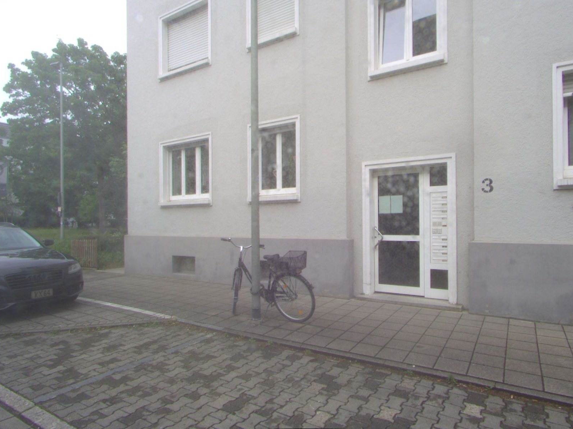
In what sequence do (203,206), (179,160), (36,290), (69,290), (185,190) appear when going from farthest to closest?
(179,160) > (185,190) > (203,206) > (69,290) > (36,290)

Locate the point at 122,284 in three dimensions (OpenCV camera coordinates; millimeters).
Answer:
(-3636, 1507, 8004)

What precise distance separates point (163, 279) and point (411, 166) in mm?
6249

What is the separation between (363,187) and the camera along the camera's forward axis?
6.18m

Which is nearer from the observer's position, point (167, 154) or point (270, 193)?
point (270, 193)

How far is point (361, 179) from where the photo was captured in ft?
20.4

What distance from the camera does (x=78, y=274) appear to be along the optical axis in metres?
6.10

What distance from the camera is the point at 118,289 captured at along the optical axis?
758 centimetres

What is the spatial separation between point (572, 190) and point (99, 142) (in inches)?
1074

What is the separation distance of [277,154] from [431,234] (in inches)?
145

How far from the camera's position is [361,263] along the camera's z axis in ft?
20.3

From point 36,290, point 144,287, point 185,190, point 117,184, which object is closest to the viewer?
point 36,290

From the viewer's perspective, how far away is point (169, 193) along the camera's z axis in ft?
30.3

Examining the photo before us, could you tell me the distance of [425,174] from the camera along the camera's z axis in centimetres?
577

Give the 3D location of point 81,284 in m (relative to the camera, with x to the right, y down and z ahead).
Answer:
(-3.52, 1.17, 6.26)

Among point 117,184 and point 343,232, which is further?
point 117,184

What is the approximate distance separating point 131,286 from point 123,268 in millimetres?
3609

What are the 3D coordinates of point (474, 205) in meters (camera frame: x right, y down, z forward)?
(2.84, -0.13, 5.16)

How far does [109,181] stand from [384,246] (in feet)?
101

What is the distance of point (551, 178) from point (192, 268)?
24.3 feet

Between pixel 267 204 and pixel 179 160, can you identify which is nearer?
pixel 267 204

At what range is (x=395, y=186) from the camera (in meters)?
6.07

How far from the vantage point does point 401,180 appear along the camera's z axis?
596 centimetres
